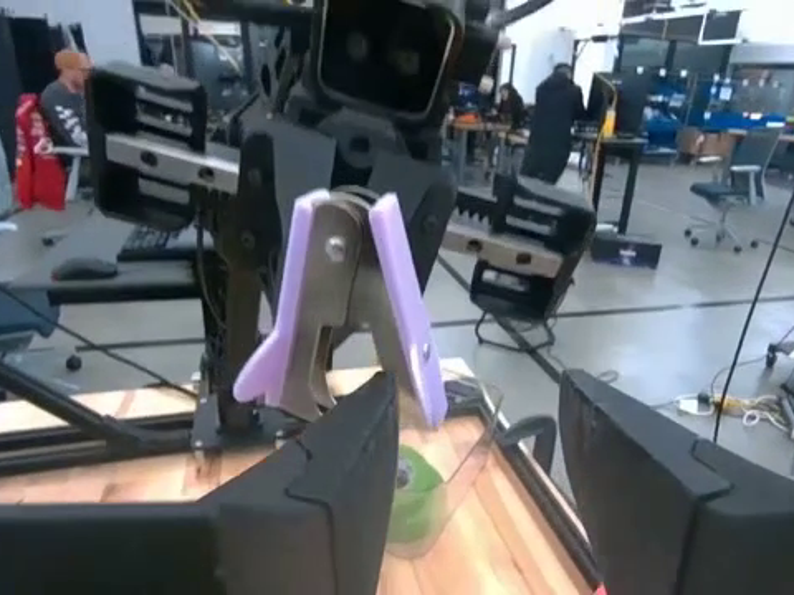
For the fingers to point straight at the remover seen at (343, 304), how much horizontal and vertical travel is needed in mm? left by 29 millimeters / up by 16 millimeters
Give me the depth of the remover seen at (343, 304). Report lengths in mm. approximately 112 millimeters
